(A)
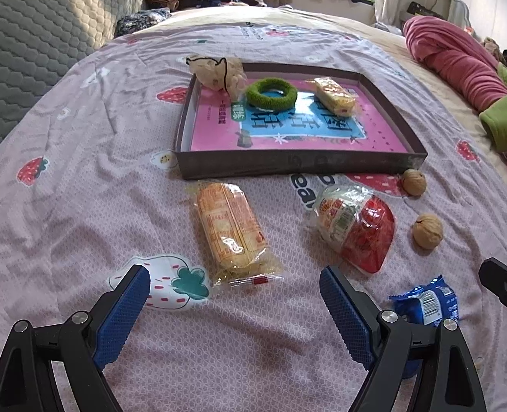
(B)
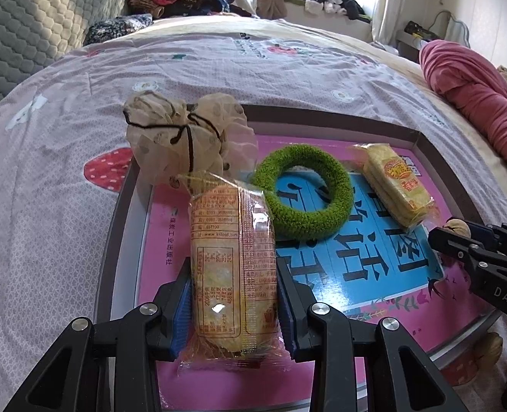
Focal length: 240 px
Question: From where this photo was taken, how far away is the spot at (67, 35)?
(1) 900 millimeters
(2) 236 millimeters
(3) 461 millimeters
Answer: 3

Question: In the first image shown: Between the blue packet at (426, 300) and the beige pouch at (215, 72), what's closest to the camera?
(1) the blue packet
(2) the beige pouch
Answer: 1

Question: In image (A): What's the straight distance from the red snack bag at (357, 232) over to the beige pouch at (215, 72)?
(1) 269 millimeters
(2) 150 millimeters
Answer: 1

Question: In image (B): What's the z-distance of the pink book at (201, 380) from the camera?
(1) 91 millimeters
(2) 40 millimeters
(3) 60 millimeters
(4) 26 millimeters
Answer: 1

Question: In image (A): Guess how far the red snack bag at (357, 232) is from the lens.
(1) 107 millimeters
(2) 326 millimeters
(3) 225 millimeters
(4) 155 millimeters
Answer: 4

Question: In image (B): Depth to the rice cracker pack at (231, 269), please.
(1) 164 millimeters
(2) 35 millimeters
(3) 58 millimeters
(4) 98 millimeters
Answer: 4

